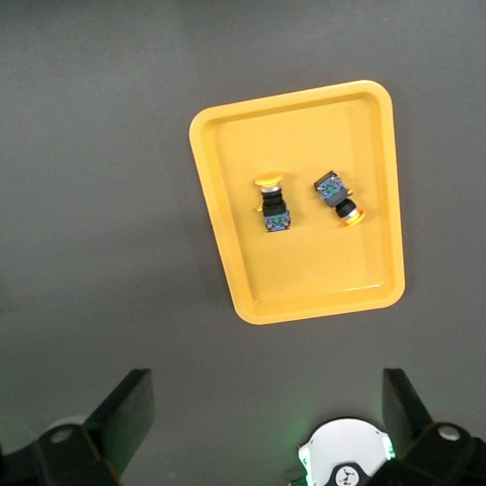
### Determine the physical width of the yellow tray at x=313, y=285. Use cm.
26.8 cm

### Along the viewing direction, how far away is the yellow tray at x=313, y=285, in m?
0.629 m

